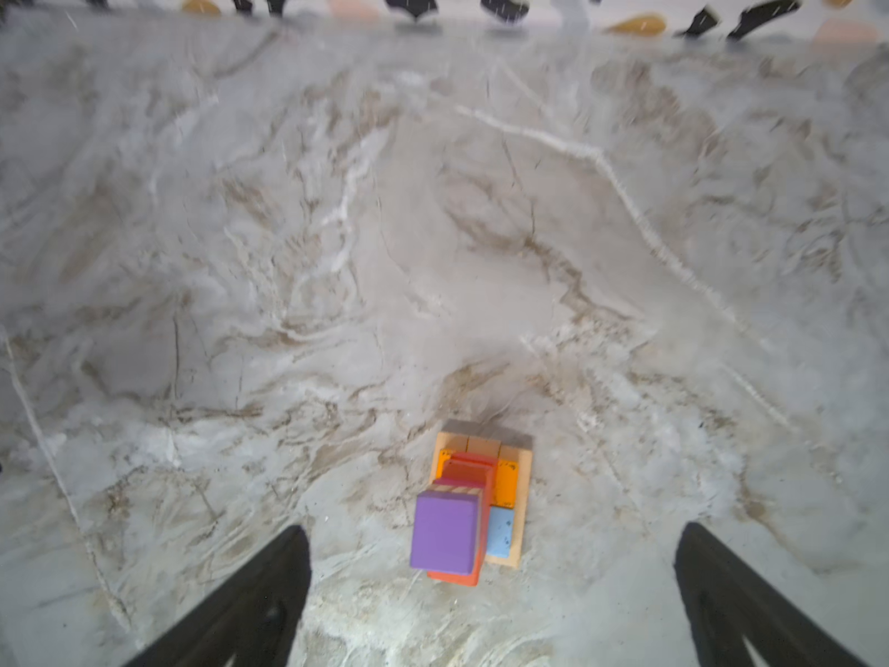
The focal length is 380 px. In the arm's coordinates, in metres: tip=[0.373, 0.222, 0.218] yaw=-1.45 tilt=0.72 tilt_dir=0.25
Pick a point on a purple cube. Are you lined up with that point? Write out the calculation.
Purple cube: at (448, 512)
Going straight down, the gripper lands at: (519, 471)
Offset right in the image ~ -0.029 m
Offset up in the image ~ -0.009 m
Image right, in the arm's axes = (cos(yaw), sin(yaw)) = (cos(-1.45), sin(-1.45)) = (0.121, -0.993)
Image up, in the arm's axes = (-sin(yaw), cos(yaw)) = (0.993, 0.121)
Move = offset right * image right + offset up * image up = -0.029 * (0.121, -0.993) + (-0.009) * (0.993, 0.121) = (-0.012, 0.028) m
New position = tip + move = (0.373, 0.222) + (-0.012, 0.028) = (0.361, 0.250) m
Length of the move = sqrt((-0.012)**2 + 0.028**2) = 0.030 m
Lined up (within 0.02 m)? 0.030 >= 0.02, so no
